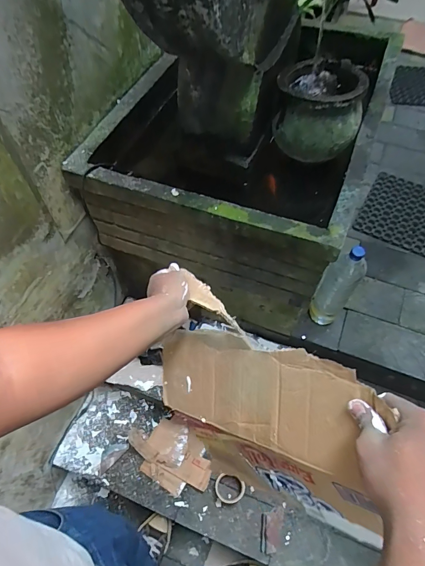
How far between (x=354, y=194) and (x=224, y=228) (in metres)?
0.27

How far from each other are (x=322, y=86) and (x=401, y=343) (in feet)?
2.36

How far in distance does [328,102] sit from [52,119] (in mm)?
556

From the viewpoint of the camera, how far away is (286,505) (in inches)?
39.78

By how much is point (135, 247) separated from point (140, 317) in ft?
1.67

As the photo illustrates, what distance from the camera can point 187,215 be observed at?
0.75m

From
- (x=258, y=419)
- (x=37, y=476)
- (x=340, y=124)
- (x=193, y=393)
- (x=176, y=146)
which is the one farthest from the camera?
(x=37, y=476)

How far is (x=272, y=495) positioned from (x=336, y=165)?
38.25 inches

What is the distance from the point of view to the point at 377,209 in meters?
1.33

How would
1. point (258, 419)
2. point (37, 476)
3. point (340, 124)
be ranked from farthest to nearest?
1. point (37, 476)
2. point (340, 124)
3. point (258, 419)

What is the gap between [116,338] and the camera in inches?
16.93

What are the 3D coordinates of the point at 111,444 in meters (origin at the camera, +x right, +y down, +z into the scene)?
(-0.335, 0.539, 1.112)

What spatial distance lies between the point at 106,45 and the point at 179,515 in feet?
4.13

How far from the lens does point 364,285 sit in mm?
1124

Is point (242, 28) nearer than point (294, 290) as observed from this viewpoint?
Yes

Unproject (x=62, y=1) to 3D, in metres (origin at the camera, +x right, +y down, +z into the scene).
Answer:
(-0.271, -0.505, 0.690)

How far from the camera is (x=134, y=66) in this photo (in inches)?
37.29

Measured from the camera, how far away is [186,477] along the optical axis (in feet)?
3.46

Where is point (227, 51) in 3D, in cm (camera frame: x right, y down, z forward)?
(2.4, -35.8, 58.6)

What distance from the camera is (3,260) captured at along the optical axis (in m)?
0.71

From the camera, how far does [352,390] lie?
35.3 cm

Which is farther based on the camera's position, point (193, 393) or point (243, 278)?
point (243, 278)

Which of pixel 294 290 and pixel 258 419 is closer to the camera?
pixel 258 419
